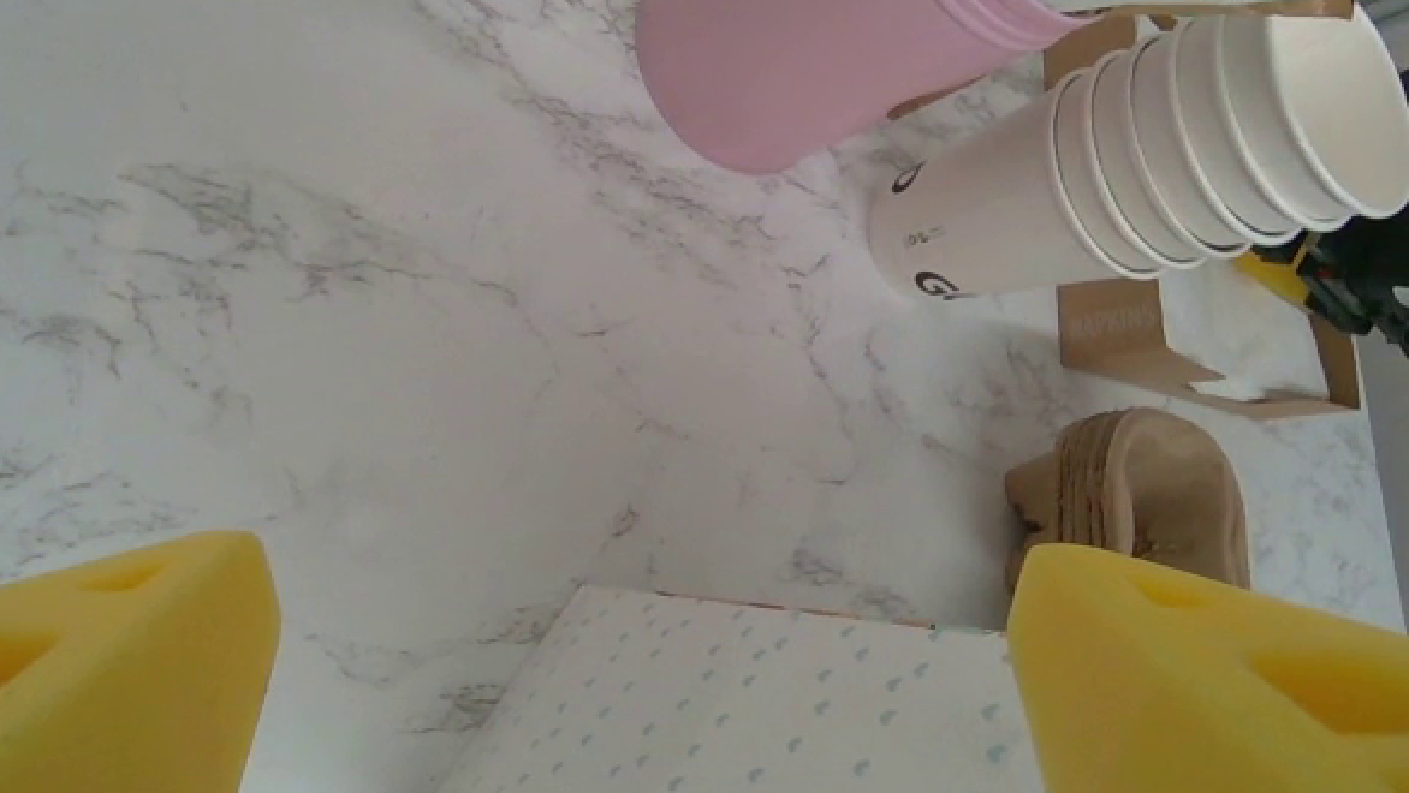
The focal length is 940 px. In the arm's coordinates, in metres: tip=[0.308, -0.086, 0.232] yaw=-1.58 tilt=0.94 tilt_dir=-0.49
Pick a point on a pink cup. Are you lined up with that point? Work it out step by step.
Pink cup: pixel (821, 22)
Spot straight below the gripper: (247, 571)
Error right in the picture ~ 0.148 m
Error up in the picture ~ 0.184 m
Picture right, in the arm's axes = (cos(yaw), sin(yaw)) = (cos(-1.58), sin(-1.58)) = (-0.009, -1.000)
Picture up, in the arm's axes = (-sin(yaw), cos(yaw)) = (1.000, -0.009)
Move = error right * picture right + error up * picture up = 0.148 * (-0.009, -1.000) + 0.184 * (1.000, -0.009) = (0.183, -0.150) m
New position = tip + move = (0.308, -0.086) + (0.183, -0.150) = (0.491, -0.236) m
Distance to move = sqrt(0.183**2 + (-0.150)**2) = 0.237 m
Lined up (within 0.02 m)? 0.237 >= 0.02, so no
